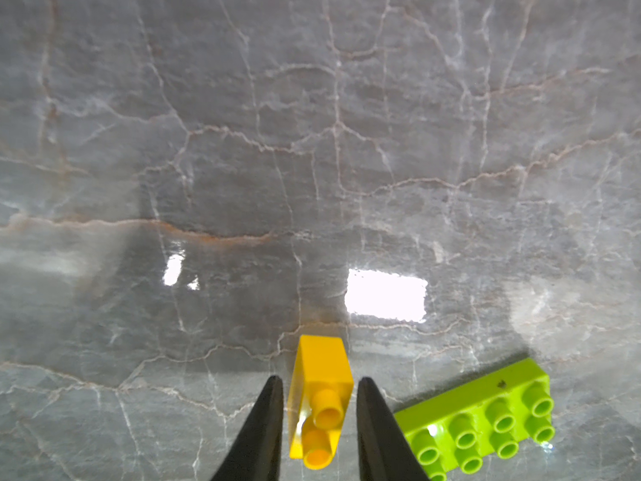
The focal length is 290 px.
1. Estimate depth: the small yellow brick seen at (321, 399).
Its depth is about 0.084 metres.
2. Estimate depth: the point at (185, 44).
Its depth is about 0.068 metres.
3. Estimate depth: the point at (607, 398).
Its depth is about 0.143 metres.
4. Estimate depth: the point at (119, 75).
Its depth is about 0.068 metres.
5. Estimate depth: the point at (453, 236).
Its depth is about 0.098 metres.
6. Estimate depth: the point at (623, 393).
Its depth is about 0.144 metres.
